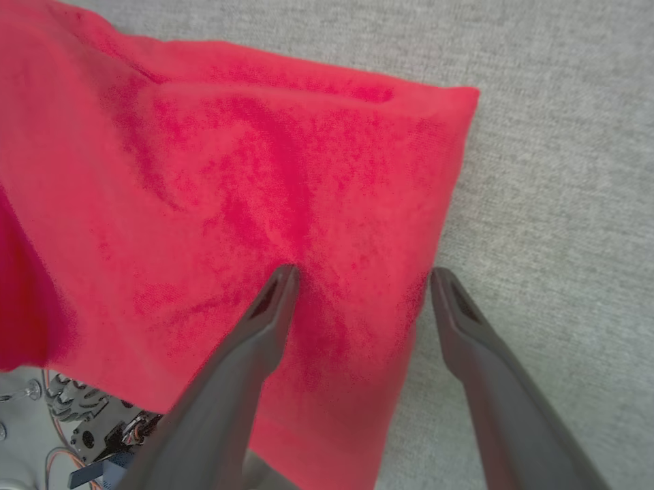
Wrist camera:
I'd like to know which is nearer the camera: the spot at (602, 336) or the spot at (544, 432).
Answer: spot at (544, 432)
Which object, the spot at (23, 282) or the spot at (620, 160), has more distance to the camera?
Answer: spot at (23, 282)
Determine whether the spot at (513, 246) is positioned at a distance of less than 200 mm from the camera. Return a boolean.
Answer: True
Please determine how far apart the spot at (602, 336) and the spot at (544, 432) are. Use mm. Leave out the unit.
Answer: 61
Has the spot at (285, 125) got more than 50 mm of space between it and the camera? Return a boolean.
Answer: True
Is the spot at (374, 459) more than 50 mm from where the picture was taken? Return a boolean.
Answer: True
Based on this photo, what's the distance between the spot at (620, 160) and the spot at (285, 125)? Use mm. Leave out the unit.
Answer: 101
